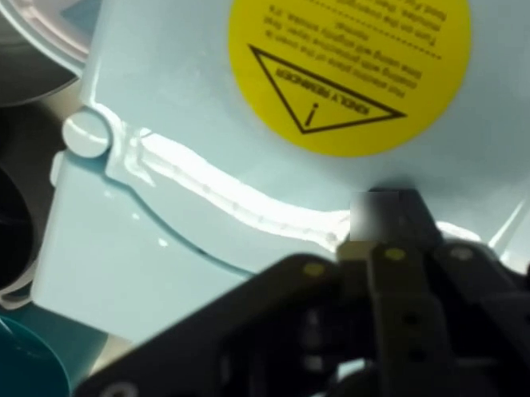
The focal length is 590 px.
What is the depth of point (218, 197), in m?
0.18
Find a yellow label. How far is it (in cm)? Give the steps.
Position in the image: (350, 35)
Edges: (228, 35), (469, 35)
Span in the image = 469 - 228 = 241 px
Physical span ≈ 6.4 cm
Distance = focal length * physical span / span in the image = 590 * 6.4 / 241 = 15.7 cm
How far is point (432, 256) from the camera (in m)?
0.13
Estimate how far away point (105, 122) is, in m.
0.18
